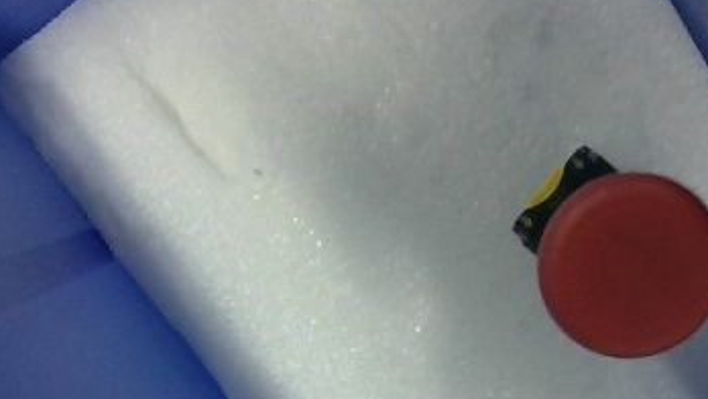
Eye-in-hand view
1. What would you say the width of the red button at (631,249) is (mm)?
Approximately 37 millimeters
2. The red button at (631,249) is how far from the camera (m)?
Approximately 0.190 meters
